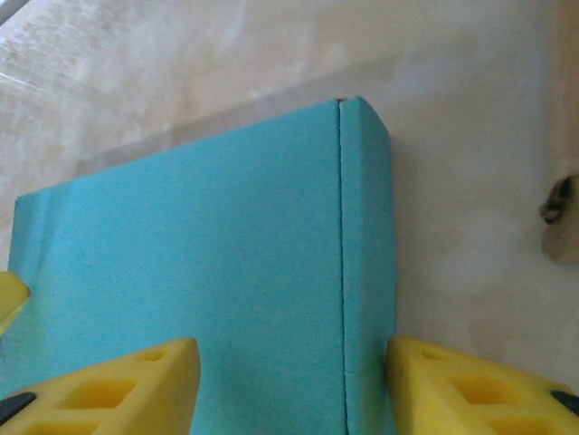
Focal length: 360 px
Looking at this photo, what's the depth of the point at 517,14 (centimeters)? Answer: approximately 9.6 centimeters
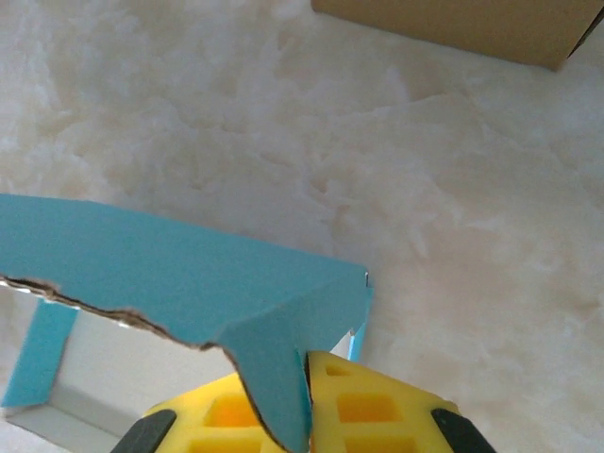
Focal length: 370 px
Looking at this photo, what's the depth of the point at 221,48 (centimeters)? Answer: approximately 25.7 centimeters
